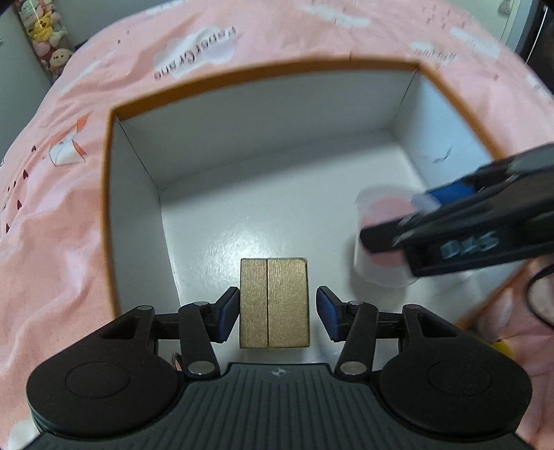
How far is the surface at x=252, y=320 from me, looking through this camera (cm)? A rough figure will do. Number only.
13

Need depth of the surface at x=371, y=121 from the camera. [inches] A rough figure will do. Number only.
11

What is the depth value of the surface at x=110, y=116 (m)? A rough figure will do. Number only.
0.14

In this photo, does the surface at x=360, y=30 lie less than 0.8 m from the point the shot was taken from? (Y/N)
Y.

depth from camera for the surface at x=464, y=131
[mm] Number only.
186

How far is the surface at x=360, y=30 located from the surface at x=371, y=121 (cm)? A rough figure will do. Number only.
37

